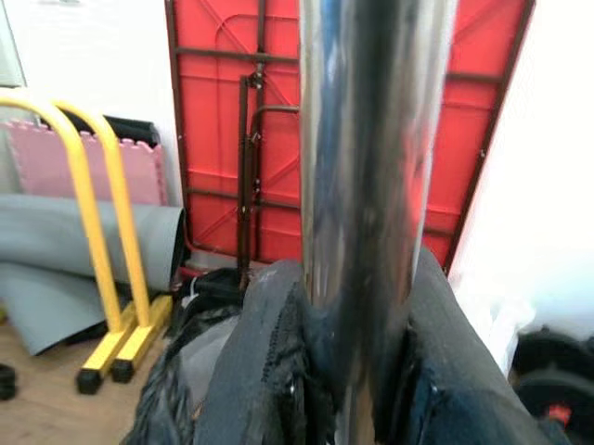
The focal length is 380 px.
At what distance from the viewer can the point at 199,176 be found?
119.5 cm

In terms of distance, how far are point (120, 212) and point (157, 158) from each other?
0.934 feet

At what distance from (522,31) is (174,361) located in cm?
105.8

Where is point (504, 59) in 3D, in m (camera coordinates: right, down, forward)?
(0.483, -0.372, 0.878)

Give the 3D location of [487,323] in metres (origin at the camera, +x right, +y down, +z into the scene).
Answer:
(0.517, 0.283, 1.023)

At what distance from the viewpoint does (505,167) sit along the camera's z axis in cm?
103.6

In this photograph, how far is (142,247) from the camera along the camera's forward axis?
3.642 ft

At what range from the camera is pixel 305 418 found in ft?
0.203

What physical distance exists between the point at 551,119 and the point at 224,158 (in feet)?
2.935

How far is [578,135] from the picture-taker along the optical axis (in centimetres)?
96.2

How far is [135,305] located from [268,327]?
4.340ft

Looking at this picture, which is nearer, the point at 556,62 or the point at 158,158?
the point at 556,62

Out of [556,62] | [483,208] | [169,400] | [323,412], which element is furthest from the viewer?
[483,208]

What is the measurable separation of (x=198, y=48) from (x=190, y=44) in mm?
24

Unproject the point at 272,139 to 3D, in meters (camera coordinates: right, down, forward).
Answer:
(-0.071, -0.228, 1.084)

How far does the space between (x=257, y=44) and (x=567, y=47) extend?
2.454 feet

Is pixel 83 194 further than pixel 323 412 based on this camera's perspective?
Yes

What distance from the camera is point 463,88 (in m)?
0.920

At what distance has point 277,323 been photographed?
0.212 ft

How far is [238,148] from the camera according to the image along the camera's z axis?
1.049m

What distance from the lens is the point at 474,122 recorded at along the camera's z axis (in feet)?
3.106

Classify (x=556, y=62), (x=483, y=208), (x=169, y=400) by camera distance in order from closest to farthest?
(x=169, y=400)
(x=556, y=62)
(x=483, y=208)

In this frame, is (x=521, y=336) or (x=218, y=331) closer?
(x=218, y=331)
